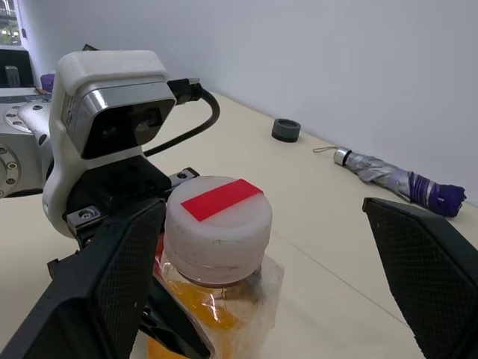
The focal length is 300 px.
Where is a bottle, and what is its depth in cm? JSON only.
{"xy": [216, 271], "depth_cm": 10.4}
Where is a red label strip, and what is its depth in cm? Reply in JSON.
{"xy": [219, 198], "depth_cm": 11.1}
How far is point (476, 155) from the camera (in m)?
0.543
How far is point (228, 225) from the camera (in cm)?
10.1
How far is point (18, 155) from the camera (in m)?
0.190
